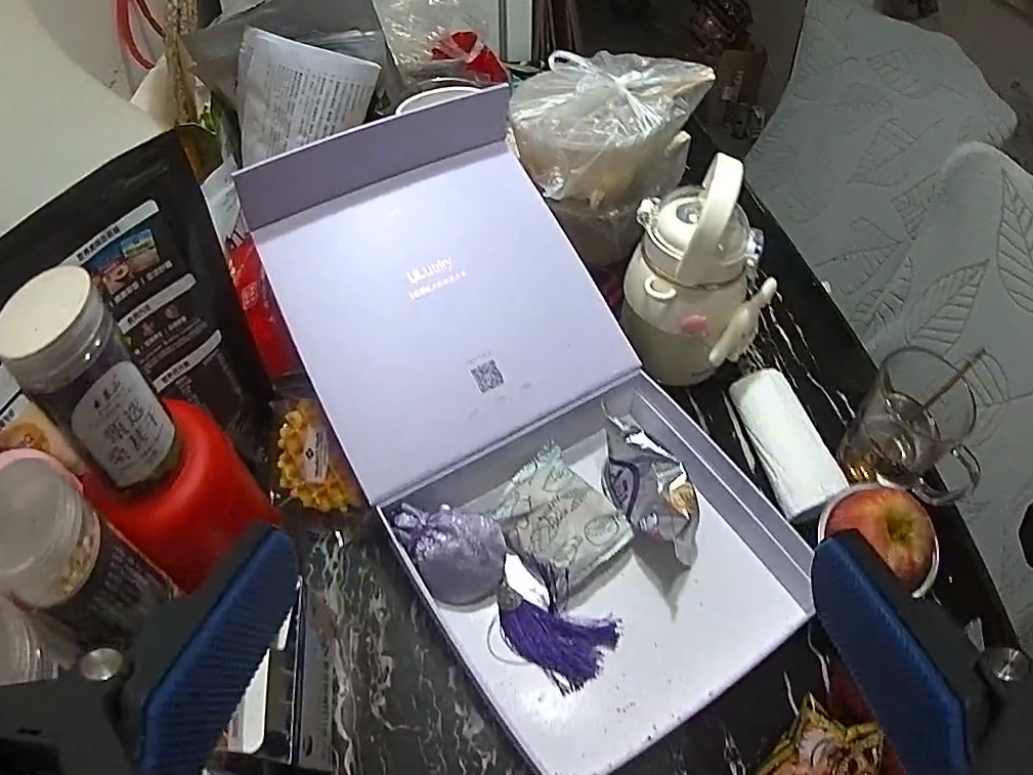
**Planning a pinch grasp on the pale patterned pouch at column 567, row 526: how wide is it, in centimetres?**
9.1 cm.

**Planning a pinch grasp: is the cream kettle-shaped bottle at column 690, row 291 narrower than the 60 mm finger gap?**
No.

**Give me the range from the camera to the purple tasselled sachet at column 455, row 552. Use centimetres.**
37.7 cm.

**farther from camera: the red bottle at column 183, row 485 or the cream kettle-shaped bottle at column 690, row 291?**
The cream kettle-shaped bottle.

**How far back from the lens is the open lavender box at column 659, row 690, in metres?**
0.358 m.

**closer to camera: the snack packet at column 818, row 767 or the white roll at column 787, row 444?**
The snack packet.

